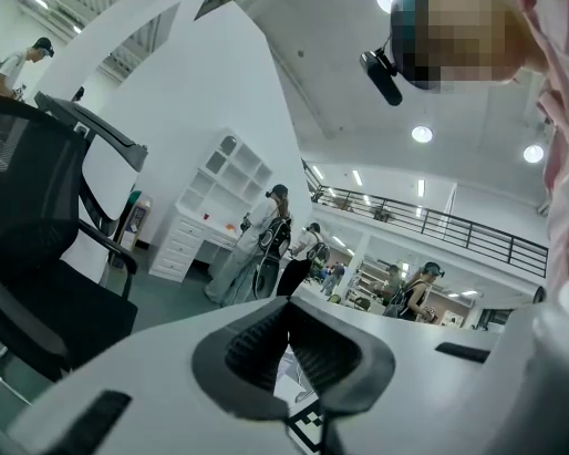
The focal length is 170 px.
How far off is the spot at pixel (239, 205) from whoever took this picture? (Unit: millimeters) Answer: The depth is 2408 mm.
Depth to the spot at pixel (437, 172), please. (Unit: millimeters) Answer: Roughly 4188 mm.
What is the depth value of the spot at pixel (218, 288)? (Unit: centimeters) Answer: Roughly 172.9 cm from the viewpoint.
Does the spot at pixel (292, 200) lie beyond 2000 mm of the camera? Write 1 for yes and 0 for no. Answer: 1
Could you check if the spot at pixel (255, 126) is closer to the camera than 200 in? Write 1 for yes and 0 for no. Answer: 1
